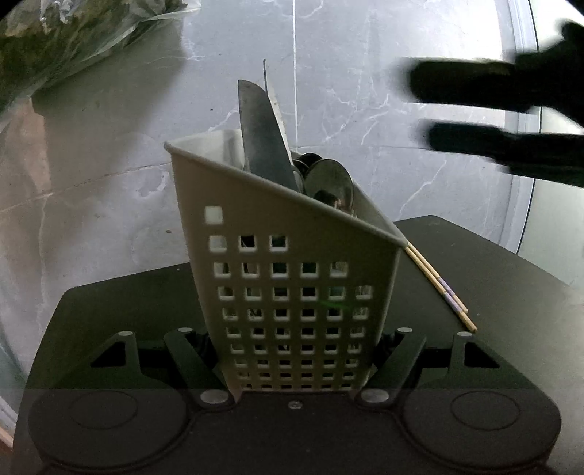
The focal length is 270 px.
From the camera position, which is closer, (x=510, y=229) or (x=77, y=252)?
(x=77, y=252)

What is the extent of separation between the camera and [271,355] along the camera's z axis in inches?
3.96

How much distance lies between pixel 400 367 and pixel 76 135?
384 mm

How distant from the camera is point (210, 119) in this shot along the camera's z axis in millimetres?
302

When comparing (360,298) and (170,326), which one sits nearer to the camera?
(360,298)

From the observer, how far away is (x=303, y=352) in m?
0.100

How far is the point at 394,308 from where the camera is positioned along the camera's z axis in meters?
0.270

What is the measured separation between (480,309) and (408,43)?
1.470ft

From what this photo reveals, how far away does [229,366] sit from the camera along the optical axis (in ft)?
0.341

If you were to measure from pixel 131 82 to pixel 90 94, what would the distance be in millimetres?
56

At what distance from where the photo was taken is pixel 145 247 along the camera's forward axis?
0.333 metres

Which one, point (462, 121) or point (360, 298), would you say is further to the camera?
point (462, 121)

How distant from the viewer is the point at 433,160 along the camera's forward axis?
1.574ft

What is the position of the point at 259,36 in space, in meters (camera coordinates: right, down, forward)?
(-0.046, -0.282, 0.273)

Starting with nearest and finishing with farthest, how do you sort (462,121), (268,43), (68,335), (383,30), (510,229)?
(68,335) → (268,43) → (383,30) → (462,121) → (510,229)

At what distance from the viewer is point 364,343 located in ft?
0.316

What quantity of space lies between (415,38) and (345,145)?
27.2 cm

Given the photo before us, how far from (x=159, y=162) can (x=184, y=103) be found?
8.0 cm

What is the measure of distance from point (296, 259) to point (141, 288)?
301 millimetres

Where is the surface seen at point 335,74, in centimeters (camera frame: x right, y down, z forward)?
(6.0, -25.9, 33.6)

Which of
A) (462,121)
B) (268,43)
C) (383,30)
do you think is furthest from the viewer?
(462,121)

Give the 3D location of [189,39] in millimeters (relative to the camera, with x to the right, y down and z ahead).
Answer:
(-129, -262, 242)

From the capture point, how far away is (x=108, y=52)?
0.613 feet
